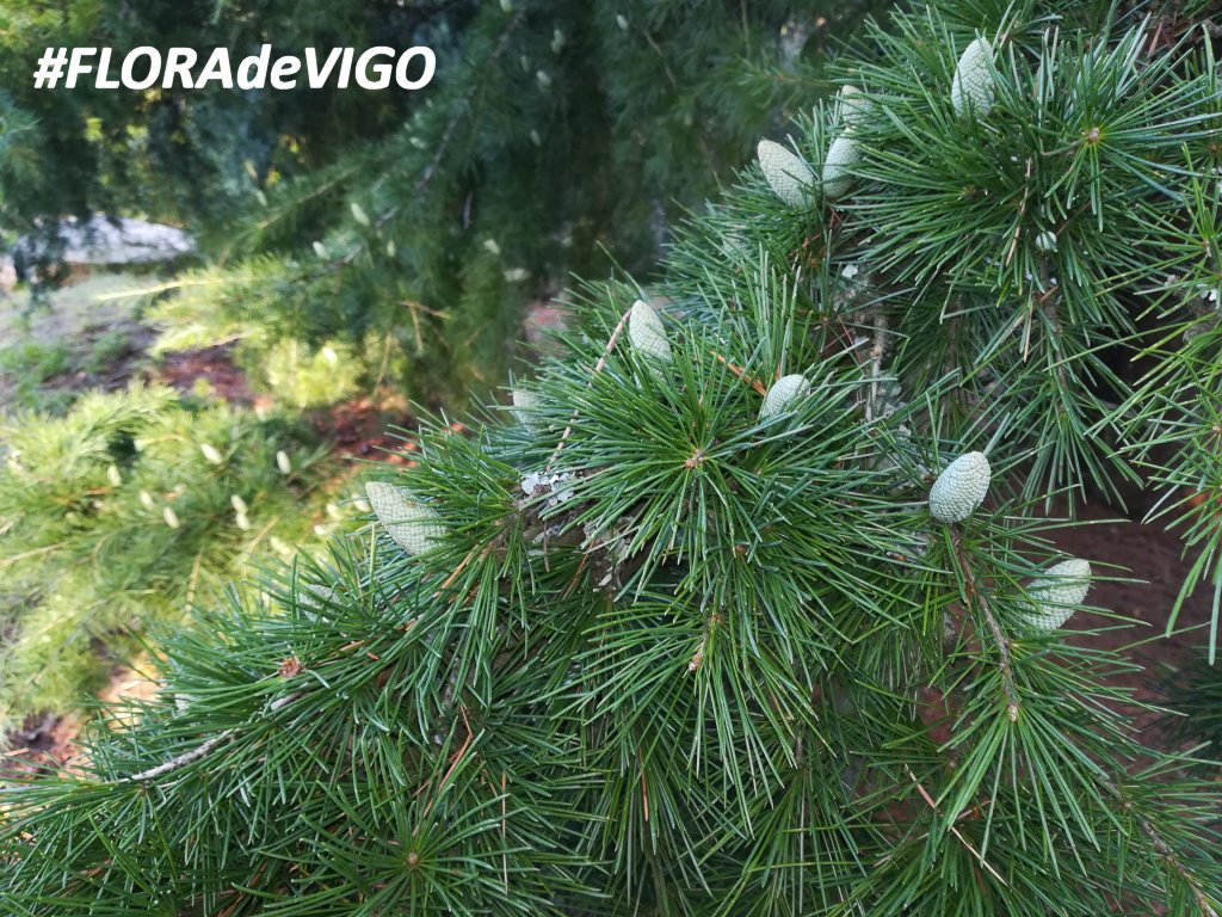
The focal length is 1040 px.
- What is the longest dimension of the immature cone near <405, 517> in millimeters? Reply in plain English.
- close to 27 mm
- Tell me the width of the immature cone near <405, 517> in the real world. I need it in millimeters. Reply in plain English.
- I'd put it at 12 mm.
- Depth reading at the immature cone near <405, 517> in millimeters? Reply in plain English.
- I'd estimate 302 mm.
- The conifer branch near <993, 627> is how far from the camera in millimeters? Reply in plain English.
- Around 272 mm.
